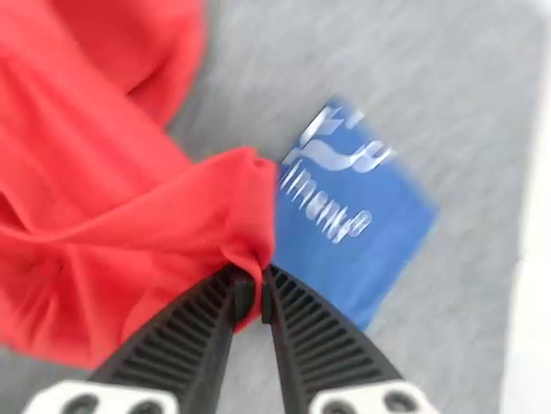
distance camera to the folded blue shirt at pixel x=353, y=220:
0.31 meters.
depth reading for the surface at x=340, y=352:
0.09 meters.
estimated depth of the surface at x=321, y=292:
0.30 meters.
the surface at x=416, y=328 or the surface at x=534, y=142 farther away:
The surface at x=534, y=142.
